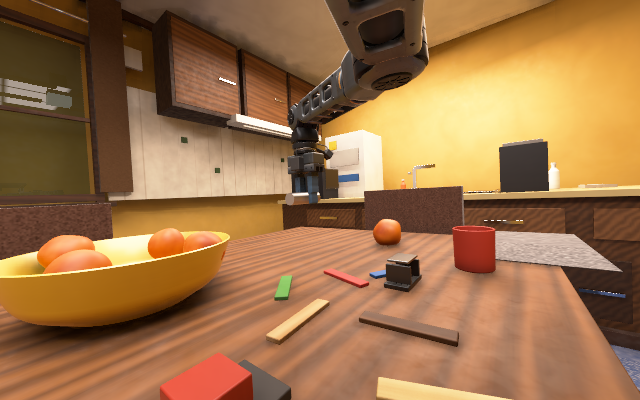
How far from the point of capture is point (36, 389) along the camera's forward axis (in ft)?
0.868

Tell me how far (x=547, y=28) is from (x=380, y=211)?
9.303 ft

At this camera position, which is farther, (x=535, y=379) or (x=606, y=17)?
(x=606, y=17)

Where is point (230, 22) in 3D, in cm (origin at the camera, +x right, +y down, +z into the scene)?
(-89.2, -177.0, 245.6)

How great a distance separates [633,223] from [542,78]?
1.804m

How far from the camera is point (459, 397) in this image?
21.8 centimetres

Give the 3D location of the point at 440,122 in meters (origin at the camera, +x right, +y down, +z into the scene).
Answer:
(1.486, -0.956, 3.036)

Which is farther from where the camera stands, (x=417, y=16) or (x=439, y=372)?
(x=439, y=372)

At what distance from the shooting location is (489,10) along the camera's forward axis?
97.25 inches

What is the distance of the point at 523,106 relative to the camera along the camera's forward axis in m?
2.556

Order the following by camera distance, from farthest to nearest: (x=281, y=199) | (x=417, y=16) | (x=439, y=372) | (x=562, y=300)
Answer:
(x=281, y=199) → (x=562, y=300) → (x=439, y=372) → (x=417, y=16)

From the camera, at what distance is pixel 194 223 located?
2.826 m

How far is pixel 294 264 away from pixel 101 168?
7.253ft

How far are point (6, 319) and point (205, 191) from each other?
2440 millimetres

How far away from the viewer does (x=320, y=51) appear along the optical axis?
9.948 feet

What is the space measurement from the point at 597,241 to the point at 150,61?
153.73 inches

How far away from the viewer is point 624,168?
216.5cm

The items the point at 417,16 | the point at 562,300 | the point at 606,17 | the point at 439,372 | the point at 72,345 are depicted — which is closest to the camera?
the point at 417,16

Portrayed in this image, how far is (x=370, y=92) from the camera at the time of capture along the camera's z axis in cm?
42.8

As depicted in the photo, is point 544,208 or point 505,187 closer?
point 544,208

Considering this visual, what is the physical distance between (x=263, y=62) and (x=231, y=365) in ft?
10.899

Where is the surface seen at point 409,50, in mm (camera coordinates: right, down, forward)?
(104, -173, 285)

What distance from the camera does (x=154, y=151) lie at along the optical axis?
7.749 ft
